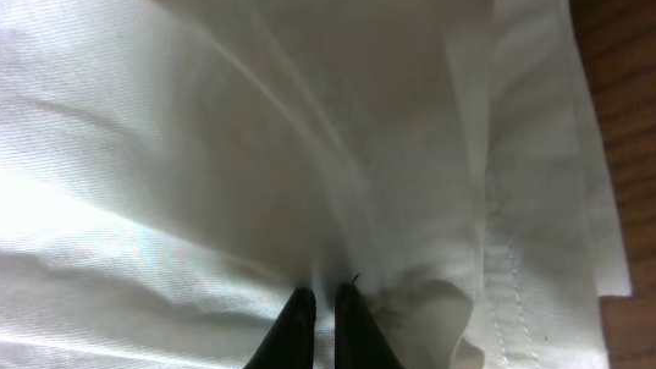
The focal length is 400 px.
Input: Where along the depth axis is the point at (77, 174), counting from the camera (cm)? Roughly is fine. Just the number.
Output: 9
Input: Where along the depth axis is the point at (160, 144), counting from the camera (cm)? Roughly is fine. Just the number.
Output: 9
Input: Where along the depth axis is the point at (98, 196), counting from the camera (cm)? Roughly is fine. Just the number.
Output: 9
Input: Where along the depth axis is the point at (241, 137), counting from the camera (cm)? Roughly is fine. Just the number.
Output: 8
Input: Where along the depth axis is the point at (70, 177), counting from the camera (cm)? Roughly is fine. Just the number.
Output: 9
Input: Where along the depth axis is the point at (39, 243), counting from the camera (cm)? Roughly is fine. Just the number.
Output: 10
